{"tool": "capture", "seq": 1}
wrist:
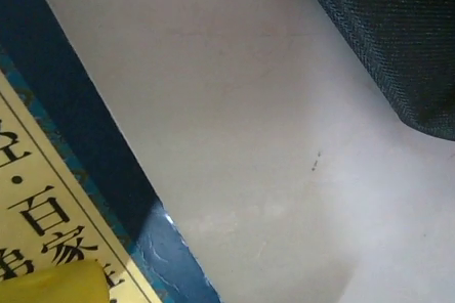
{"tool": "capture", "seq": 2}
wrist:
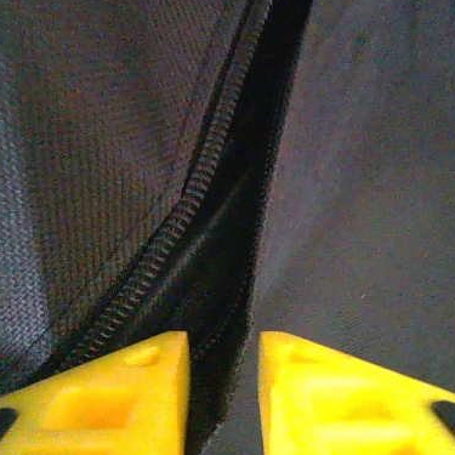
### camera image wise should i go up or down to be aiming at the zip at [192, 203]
Move the hand up.

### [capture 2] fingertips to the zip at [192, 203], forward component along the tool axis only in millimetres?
Looks like 17 mm.

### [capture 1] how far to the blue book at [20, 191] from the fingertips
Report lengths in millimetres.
The gap is 67 mm.

